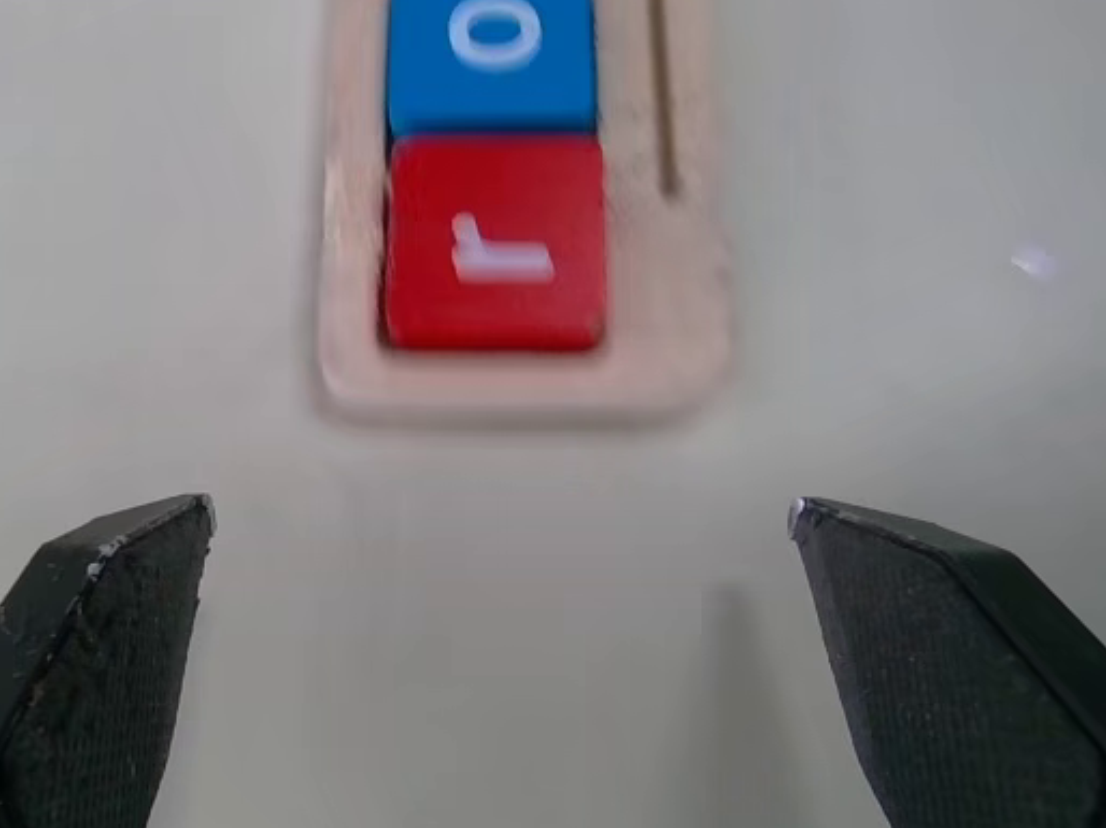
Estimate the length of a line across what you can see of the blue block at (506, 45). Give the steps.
Real span ≈ 3.1 cm
Edges: (391, 48), (593, 43)
Span in the image = √((593 - 391)² + (48 - 43)²) = 202 px
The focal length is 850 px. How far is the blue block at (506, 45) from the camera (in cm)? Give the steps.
Depth = focal length × real span / span in the image = 850 × 3.1 / 202 = 13.0 cm
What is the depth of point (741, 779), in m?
0.107
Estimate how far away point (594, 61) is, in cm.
13.1
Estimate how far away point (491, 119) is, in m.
0.127
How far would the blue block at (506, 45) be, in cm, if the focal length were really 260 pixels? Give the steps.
Depth = focal length × real span / span in the image = 260 × 3.1 / 202 = 4.0 cm
